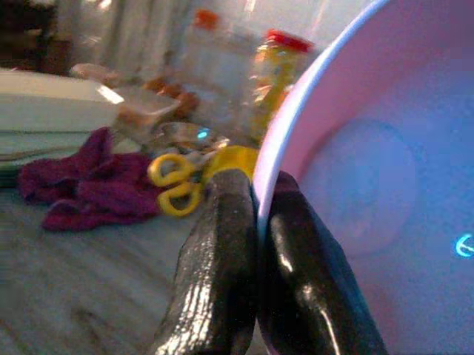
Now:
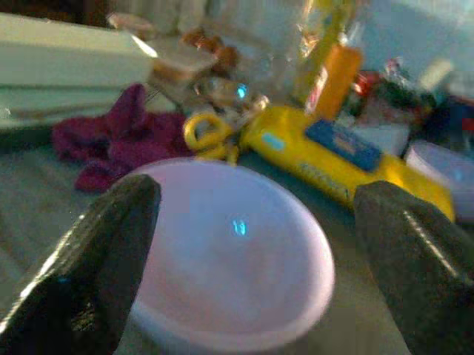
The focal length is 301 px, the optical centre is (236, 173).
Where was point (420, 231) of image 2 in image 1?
moved
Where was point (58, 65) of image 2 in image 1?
[25, 112]
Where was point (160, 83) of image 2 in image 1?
[125, 126]
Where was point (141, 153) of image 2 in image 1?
[108, 191]
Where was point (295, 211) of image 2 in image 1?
hidden
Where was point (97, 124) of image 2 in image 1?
[64, 166]
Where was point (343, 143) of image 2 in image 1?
hidden
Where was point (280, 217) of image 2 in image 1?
hidden
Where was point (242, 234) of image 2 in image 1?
hidden
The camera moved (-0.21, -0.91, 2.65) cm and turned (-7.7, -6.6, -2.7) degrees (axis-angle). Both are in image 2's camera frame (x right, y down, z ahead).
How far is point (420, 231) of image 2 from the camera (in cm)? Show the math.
In image 1: it moved, so can't triangulate
Depth: about 6.7 cm
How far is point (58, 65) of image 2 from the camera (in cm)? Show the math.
In image 1: (25, 112)
Lens distortion: small
Without the rotation = (25, 112) rotated by (7.7, 6.6, 2.7) degrees = (70, 65)
Parallax in x = 70 - 58 = 12 px
Pixels from centre = 70 - 236 = -166 px
Depth = (focal length * move right - pixels from centre * move ahead) / parallax = (301 * (-0.21) - (-166) * 2.65) / 12 = (-63.21 - (-439.9)) / 12 = 376.69 / 12 = 31.4 cm
